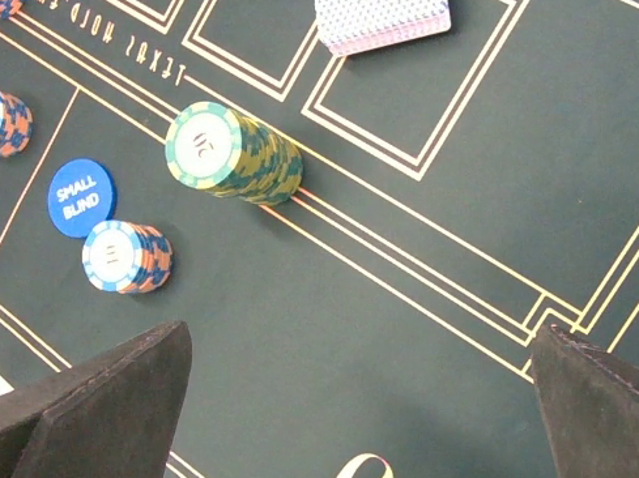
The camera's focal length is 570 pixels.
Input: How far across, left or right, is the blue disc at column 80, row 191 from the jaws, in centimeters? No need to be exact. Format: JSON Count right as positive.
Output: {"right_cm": -18}
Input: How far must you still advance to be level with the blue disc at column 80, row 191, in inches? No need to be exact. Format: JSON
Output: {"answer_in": 7}
